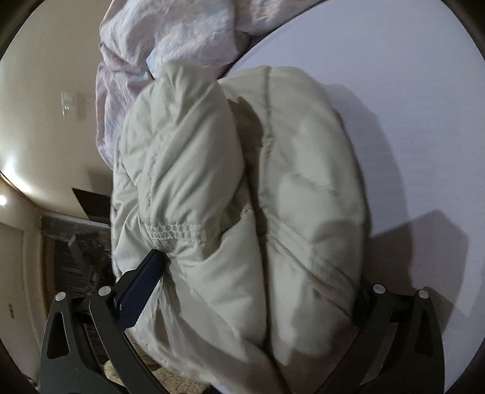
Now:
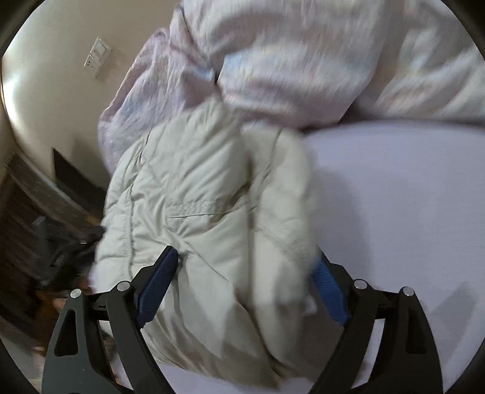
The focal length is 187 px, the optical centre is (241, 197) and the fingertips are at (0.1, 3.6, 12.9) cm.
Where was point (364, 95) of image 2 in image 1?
[239, 26]
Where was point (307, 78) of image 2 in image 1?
[193, 41]
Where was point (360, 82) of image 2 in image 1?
[226, 21]
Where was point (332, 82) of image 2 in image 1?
[208, 34]
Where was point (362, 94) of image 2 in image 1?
[237, 26]
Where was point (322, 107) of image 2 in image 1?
[215, 54]
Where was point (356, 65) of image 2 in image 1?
[216, 13]
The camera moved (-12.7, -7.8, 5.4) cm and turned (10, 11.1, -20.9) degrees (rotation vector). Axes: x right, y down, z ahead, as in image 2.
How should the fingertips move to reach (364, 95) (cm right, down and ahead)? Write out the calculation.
Same point in image 1: (239, 26)
Lens distortion: too large to triangulate
Depth: about 19.3 cm
Right of the camera: about 17.3 cm
Down from the camera: about -14.4 cm
From the fingertips = (right, down, depth) - fingertips = (17.3, -14.4, 19.3) - (0.1, 3.6, 12.9) = (17.2, -18.0, 6.4) cm
If I closed now, would that point be between the fingertips? no
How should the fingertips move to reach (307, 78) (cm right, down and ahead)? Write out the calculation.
Same point in image 1: (193, 41)
Lens distortion: too large to triangulate
Depth: about 20.7 cm
Right of the camera: about 9.1 cm
Down from the camera: about -16.4 cm
From the fingertips = (right, down, depth) - fingertips = (9.1, -16.4, 20.7) - (0.1, 3.6, 12.9) = (9.0, -20.0, 7.8) cm
If I closed now, would that point be between the fingertips? no
